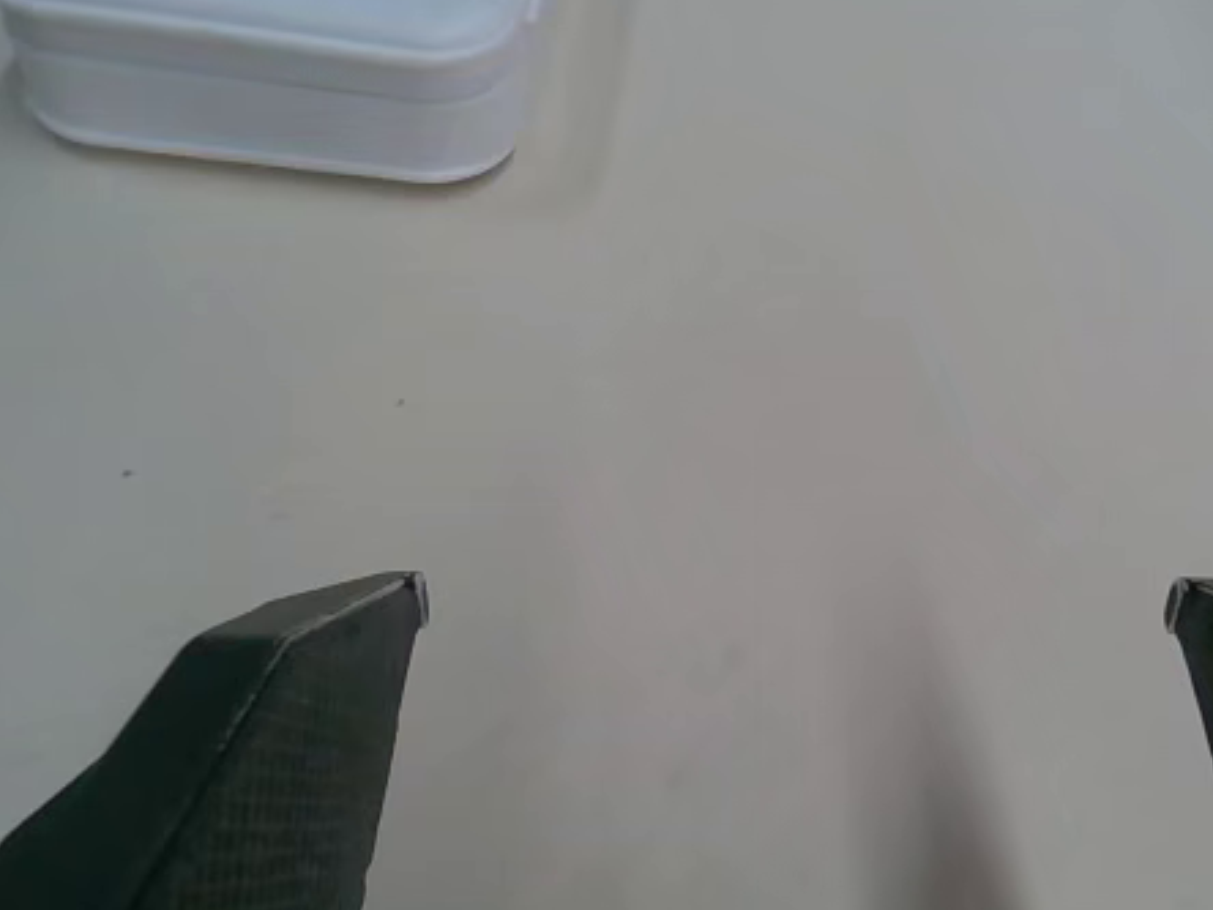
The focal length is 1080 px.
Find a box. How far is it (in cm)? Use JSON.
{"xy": [285, 36], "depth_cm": 15.8}
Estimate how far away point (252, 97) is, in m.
0.17
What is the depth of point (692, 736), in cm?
13.3
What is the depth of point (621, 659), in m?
0.14
